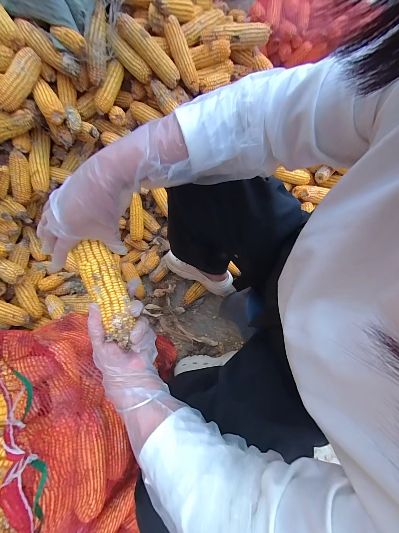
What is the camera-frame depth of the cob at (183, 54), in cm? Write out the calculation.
Opposite edges: (168, 16), (195, 95)
Real span across the line of sight ≈ 23.9 cm
Span in the image = √((195 − 168)² + (95 − 16)²) = 83 px
Focal length ≈ 230 px
Distance = focal length × real span / span in the image = 230 × 23.9 / 83 = 66.2 cm
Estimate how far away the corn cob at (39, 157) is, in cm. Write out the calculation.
Opposite edges: (39, 127), (39, 194)
Real span across the line of sight ≈ 20.4 cm
Span in the image = 194 − 127 = 67 px
Distance = focal length × real span / span in the image = 230 × 20.4 / 67 = 70.0 cm
